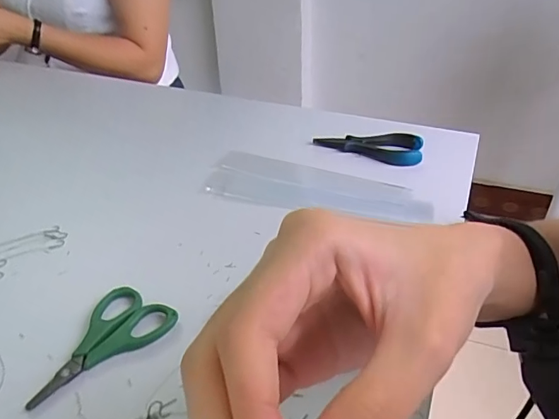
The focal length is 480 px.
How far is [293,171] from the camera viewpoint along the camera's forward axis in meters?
0.506

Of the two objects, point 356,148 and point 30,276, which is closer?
point 30,276

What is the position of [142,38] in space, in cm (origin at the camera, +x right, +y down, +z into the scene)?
(-25.5, -32.2, 91.3)

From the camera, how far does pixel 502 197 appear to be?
1.715m

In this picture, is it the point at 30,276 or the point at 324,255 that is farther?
the point at 30,276

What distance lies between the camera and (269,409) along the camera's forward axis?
0.419 feet

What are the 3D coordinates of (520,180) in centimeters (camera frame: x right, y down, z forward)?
(89.1, -10.6, 171.4)

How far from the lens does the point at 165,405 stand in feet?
0.985

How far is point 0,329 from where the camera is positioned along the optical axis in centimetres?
35.4

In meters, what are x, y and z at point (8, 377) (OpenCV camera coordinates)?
(-0.170, 0.106, 0.322)

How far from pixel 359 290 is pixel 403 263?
0.019 metres

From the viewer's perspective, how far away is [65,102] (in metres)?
0.734

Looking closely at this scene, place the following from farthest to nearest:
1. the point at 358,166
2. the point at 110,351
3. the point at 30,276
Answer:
the point at 358,166 → the point at 30,276 → the point at 110,351

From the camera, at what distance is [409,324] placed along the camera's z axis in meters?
0.146

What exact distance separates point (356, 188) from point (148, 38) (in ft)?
2.044

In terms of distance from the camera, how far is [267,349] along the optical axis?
135 mm

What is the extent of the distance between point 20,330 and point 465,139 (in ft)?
1.622

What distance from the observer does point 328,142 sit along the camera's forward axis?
549 mm

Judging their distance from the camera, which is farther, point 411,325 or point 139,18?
point 139,18

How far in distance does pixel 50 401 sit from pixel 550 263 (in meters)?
0.297

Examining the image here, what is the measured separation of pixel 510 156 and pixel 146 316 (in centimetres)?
160.2

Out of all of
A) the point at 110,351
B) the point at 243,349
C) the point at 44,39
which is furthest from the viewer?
the point at 44,39

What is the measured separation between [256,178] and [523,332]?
1.028 feet
